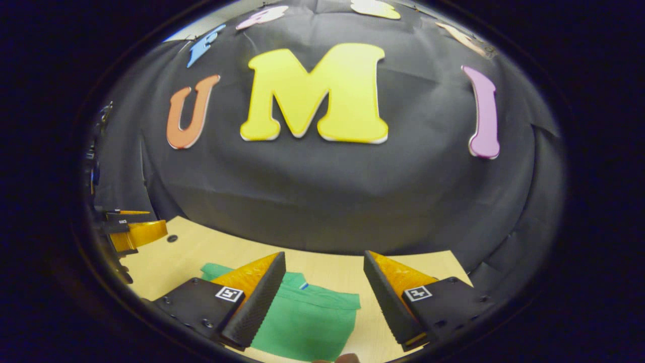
camera range gap point column 437, row 223 over point column 429, row 113: 8.8 centimetres
point column 334, row 128 depth value: 31.9 centimetres
point column 197, row 236 observed depth: 43.8 centimetres
camera distance difference point column 209, row 210 vs point column 407, row 102: 18.0 centimetres
depth to point column 346, row 233: 40.8 centimetres
distance from point column 334, row 128 to point column 407, row 102: 18.2 centimetres
d(point column 346, row 233, point column 209, row 210): 46.1 centimetres
